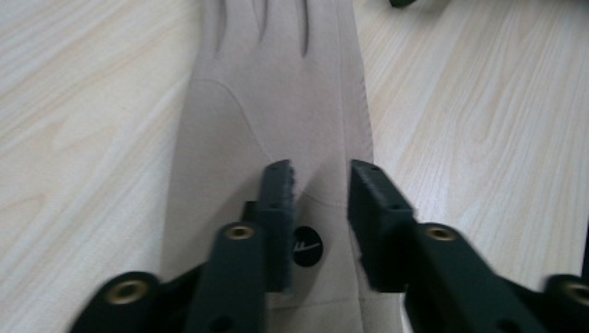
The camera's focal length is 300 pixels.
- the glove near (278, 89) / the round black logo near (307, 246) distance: 9 cm.
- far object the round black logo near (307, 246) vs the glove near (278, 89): The glove.
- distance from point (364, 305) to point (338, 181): 6 cm.
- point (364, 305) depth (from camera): 12 cm.
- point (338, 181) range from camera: 15 cm.
